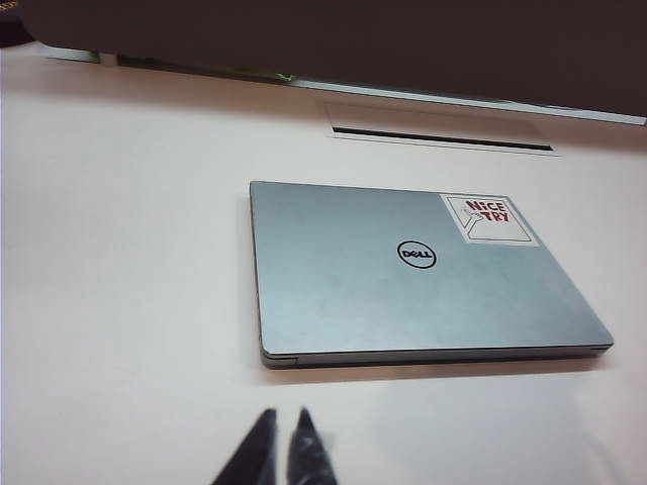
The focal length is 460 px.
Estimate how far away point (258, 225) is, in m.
0.455
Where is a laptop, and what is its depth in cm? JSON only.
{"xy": [374, 275], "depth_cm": 43.3}
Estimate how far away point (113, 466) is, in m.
0.289
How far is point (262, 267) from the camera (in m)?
0.412
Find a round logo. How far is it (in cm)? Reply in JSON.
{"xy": [414, 253], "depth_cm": 46.9}
